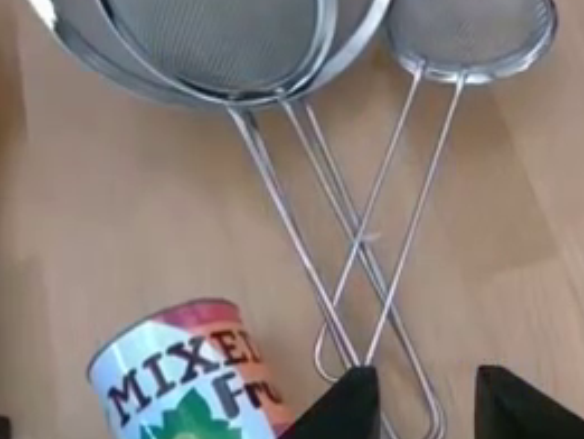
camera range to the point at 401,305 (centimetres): 32.0
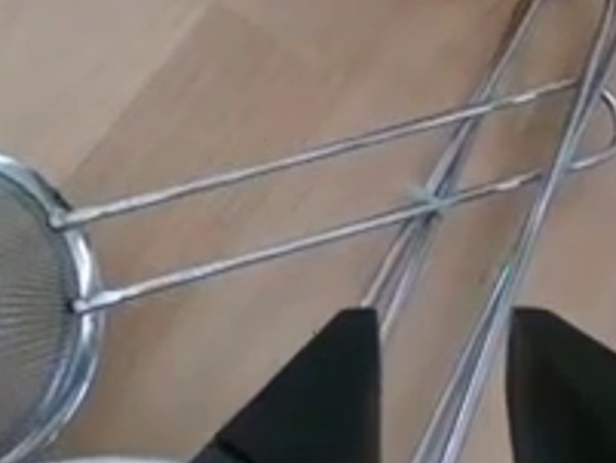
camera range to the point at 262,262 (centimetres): 26.3
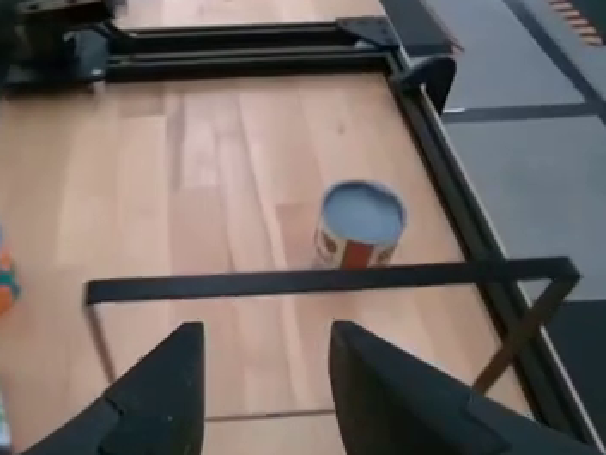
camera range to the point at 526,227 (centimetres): 162.8
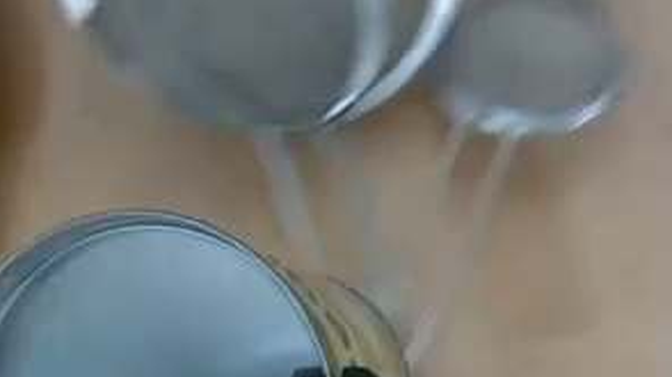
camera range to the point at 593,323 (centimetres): 30.8
